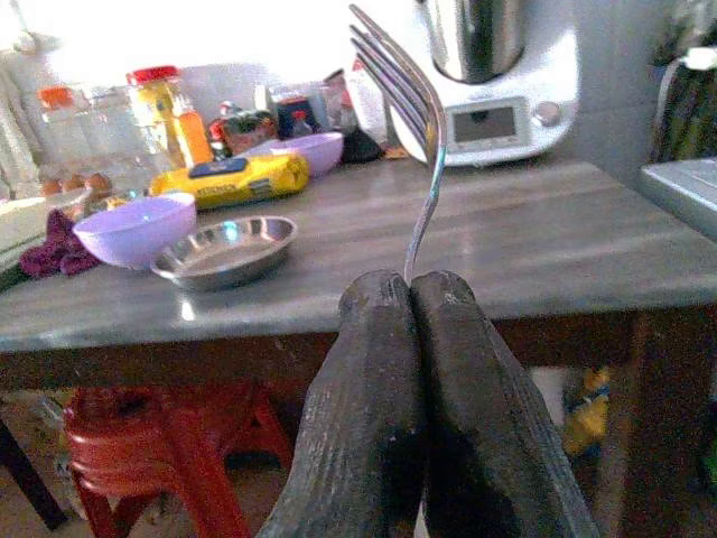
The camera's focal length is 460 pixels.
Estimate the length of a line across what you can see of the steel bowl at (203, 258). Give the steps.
Actual size ≈ 14.7 cm
Edges: (151, 269), (292, 240)
Apparent size = √((292 − 151)² + (269 − 240)²) = 144 px
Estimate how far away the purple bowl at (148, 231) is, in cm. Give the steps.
Actual size ≈ 12.6 cm
Edges: (90, 251), (196, 215)
Apparent size = √((196 − 90)² + (251 − 215)²) = 112 px
Distance from the camera = focal length × actual size ÷ apparent size = 460 × 12.6 ÷ 112 = 51.8 cm
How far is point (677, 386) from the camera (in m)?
0.392
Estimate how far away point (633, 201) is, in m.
0.490
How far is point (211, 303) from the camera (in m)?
0.432
